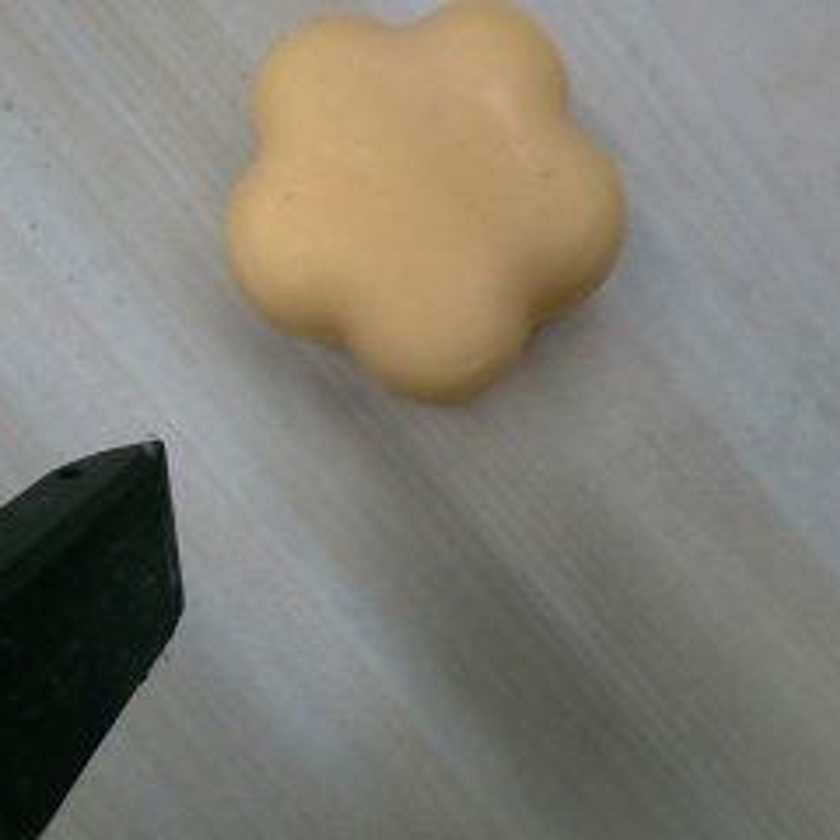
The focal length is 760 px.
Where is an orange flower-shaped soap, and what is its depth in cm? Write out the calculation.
Position in the image: (425, 208)
Endpoints: (272, 318), (558, 54)
Apparent span = sqrt((558 - 272)^2 + (318 - 54)^2) = 389 px
Real span ≈ 6.0 cm
Distance from the camera = focal length * real span / apparent span = 760 * 6.0 / 389 = 11.7 cm
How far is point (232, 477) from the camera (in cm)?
14.7
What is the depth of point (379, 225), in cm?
11.2
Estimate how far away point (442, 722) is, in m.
0.146
